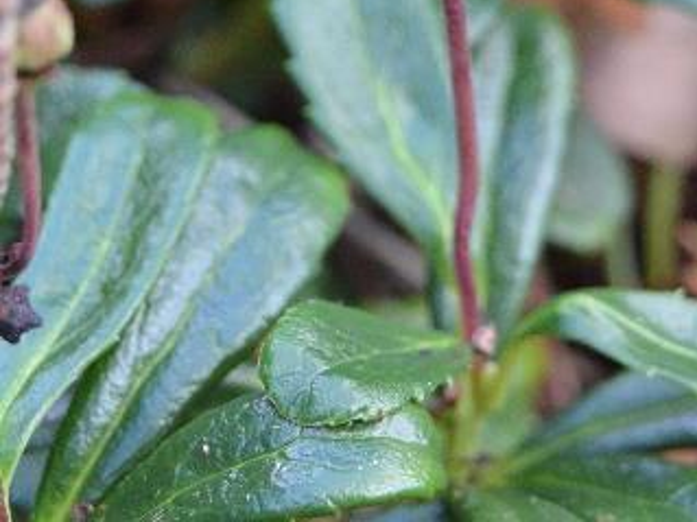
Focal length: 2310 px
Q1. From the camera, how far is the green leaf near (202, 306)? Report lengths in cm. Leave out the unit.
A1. 16.9

